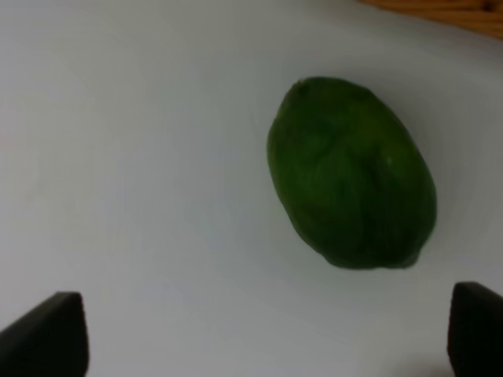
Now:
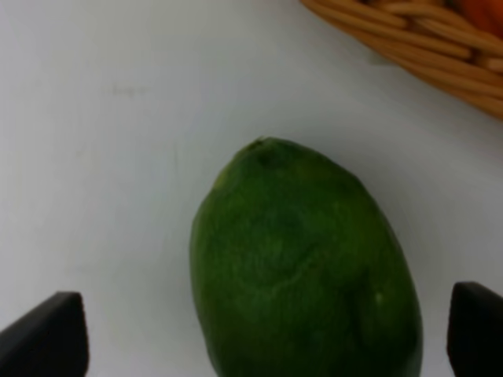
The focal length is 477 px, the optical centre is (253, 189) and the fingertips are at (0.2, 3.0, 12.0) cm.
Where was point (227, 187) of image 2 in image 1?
[282, 114]
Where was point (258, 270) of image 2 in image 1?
[306, 157]
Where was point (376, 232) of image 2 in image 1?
[383, 118]
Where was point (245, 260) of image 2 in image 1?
[298, 153]
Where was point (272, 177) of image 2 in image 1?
[308, 100]
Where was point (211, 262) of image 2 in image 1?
[278, 162]
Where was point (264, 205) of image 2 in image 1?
[305, 118]
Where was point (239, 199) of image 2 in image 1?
[289, 119]
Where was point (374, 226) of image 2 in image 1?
[382, 115]
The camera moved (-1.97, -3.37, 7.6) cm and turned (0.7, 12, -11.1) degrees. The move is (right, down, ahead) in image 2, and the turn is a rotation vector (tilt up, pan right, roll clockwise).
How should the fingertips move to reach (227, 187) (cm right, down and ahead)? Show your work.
Match in image 1: (282, 114)
Lens distortion: small
Without the rotation = (282, 114) rotated by (-0.7, -12, 11.1) degrees = (196, 117)
Disparity in y = 117 - 187 = -70 px
Pixels from centre = 117 - 189 = -72 px
Depth = (focal length * move down - pixels from centre * move ahead) / disparity = (477 * (-3.37) - (-72) * 7.6) / (-70) = (-1607.49 - (-547.2)) / (-70) = -1060.29 / (-70) = 15.1 cm
Right of the camera = (x - centre x) * depth / focal length = (227 - 253) * 15.1 / 477 = -0.8 cm
Down from the camera = (y - centre y) * depth / focal length = (187 - 189) * 15.1 / 477 = -0.1 cm
Offset = (right, down, depth) - fingertips = (-0.8, -0.1, 15.1) - (0.2, 3.0, 12.0) = (-1.0, -3.1, 3.1) cm
Would closing now pinch that exact spot? no
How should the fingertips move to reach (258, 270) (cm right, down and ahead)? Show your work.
Match in image 1: (306, 157)
Lens distortion: small
Without the rotation = (306, 157) rotated by (-0.7, -12, 11.1) degrees = (211, 164)
Disparity in y = 164 - 270 = -106 px
Pixels from centre = 164 - 189 = -25 px
Depth = (focal length * move down - pixels from centre * move ahead) / disparity = (477 * (-3.37) - (-25) * 7.6) / (-106) = (-1607.49 - (-190)) / (-106) = -1417.49 / (-106) = 13.4 cm
Right of the camera = (x - centre x) * depth / focal length = (258 - 253) * 13.4 / 477 = 0.1 cm
Down from the camera = (y - centre y) * depth / focal length = (270 - 189) * 13.4 / 477 = 2.3 cm
Offset = (right, down, depth) - fingertips = (0.1, 2.3, 13.4) - (0.2, 3.0, 12.0) = (-0.1, -0.7, 1.4) cm
Would closing now pinch that exact spot? no
